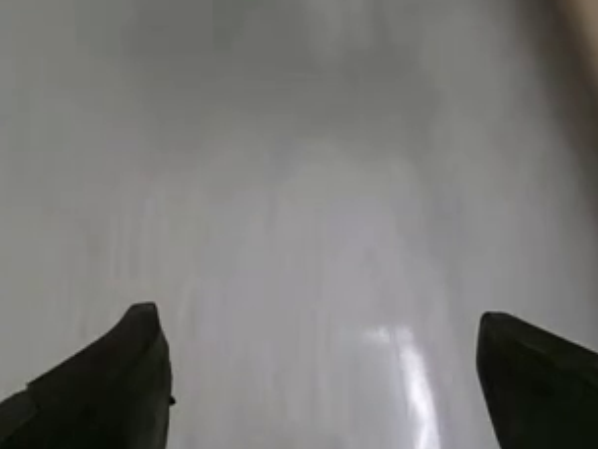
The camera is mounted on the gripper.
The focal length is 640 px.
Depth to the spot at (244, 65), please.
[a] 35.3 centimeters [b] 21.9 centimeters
a
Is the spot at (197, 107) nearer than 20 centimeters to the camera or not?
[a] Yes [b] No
b
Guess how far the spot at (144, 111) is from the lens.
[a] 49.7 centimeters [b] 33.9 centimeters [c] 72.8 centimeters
b
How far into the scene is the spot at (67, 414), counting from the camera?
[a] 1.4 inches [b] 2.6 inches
b
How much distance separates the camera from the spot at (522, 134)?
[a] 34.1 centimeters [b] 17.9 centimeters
a
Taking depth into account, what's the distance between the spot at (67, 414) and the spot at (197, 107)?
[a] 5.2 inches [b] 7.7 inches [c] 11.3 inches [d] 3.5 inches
c
